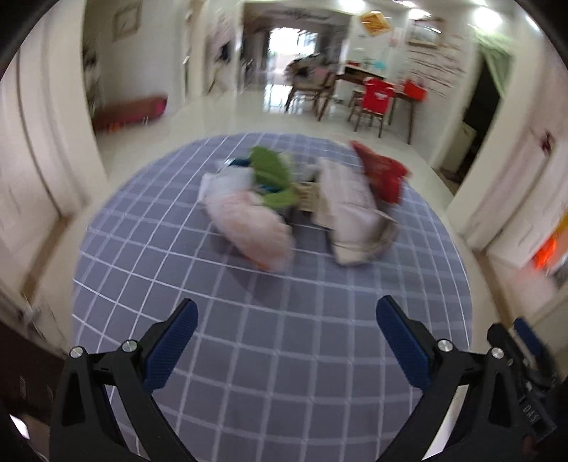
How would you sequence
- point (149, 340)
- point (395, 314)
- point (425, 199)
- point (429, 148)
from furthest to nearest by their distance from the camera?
point (429, 148) > point (425, 199) > point (395, 314) > point (149, 340)

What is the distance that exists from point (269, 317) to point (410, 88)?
347.7cm

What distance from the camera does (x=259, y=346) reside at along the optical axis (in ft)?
0.558

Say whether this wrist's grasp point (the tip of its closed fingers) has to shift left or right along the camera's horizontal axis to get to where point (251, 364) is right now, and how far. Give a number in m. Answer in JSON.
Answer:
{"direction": "left", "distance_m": 0.029}

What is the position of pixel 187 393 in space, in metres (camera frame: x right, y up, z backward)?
(-0.081, -0.127, -0.132)

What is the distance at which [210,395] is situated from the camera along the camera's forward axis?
0.443 feet

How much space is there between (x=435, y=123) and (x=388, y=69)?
6.228 ft

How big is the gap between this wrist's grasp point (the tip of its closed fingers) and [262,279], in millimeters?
88

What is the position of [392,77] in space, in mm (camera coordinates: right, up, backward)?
(1940, 2942, -2855)

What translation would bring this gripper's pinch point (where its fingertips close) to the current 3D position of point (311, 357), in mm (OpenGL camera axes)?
(22, -68, -37)

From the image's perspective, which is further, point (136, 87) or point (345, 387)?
point (136, 87)

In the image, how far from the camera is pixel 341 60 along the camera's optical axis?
10.292 feet

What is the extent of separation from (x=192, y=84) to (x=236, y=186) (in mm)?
3989

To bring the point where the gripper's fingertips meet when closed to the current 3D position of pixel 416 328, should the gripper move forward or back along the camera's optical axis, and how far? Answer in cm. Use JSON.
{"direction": "back", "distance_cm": 5.1}

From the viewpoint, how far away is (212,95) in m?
3.227

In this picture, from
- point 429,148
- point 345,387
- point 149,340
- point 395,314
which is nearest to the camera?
point 149,340

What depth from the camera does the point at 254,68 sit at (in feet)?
11.612

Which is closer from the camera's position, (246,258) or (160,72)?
(246,258)

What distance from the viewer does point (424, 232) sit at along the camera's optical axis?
29.8 cm

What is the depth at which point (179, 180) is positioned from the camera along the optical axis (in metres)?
0.312

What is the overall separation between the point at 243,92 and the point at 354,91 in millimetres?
2050

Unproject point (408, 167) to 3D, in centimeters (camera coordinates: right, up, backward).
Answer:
(141.8, 82.2, -216.3)

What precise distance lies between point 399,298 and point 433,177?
266.4 centimetres

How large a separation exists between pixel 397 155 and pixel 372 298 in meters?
2.703

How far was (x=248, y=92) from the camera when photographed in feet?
11.341

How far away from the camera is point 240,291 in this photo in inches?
7.99

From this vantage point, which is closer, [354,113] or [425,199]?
[425,199]
